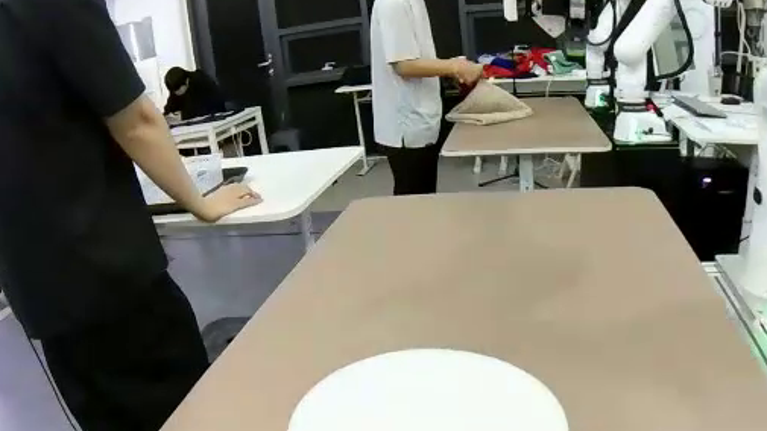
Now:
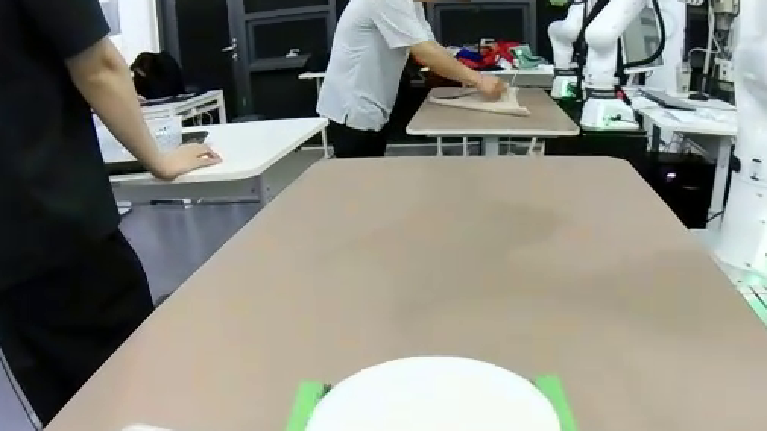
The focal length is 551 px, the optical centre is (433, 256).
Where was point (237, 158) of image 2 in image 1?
[277, 198]
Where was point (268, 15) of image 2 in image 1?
[301, 30]
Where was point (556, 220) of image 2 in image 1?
[580, 266]
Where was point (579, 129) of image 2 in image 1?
[612, 144]
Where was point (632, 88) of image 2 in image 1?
[665, 95]
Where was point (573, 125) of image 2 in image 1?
[606, 140]
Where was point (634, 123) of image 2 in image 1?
[666, 135]
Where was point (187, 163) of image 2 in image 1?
[228, 205]
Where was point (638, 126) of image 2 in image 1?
[671, 138]
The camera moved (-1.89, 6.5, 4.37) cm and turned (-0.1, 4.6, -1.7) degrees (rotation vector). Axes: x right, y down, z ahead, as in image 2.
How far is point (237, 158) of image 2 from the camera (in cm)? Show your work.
In image 1: (277, 198)
Lens distortion: too large to triangulate
Estimated depth ≈ 115.3 cm
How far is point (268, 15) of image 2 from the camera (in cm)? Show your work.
In image 1: (301, 30)
Lens distortion: too large to triangulate
Estimated depth ≈ 472.0 cm
